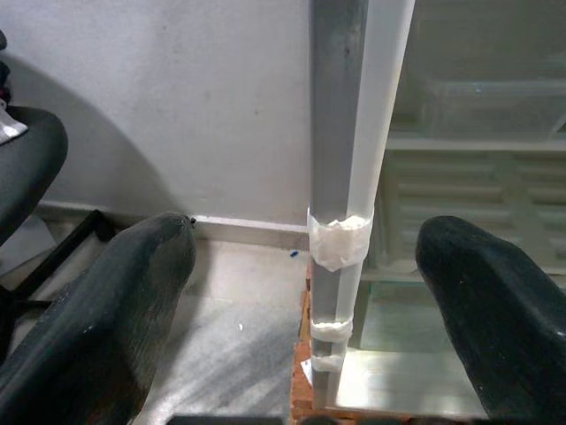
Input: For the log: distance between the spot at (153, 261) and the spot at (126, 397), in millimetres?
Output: Somewhere around 25 millimetres.
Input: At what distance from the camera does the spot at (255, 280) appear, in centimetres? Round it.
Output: The camera is 90 centimetres from the spot at (255, 280).
